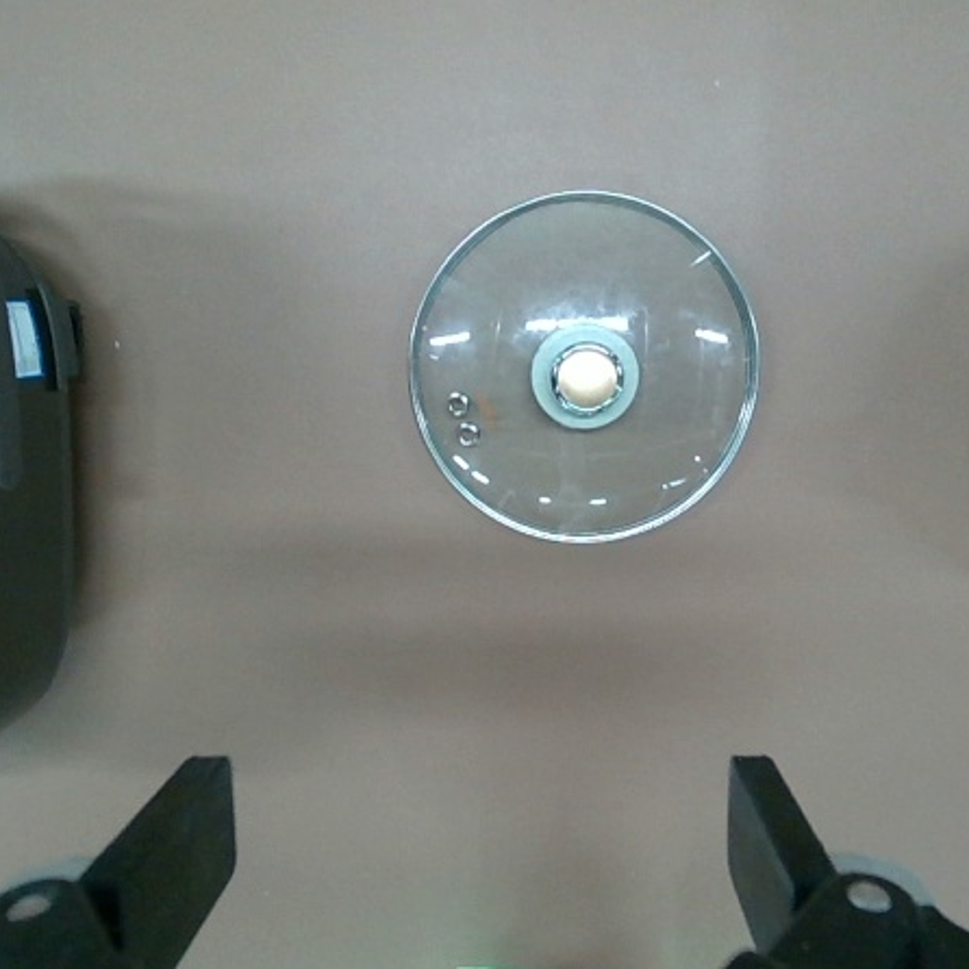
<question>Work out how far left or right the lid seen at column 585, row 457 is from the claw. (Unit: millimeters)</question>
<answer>right: 43 millimeters</answer>
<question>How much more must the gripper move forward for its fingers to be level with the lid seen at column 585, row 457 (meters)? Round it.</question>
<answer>around 0.43 meters</answer>
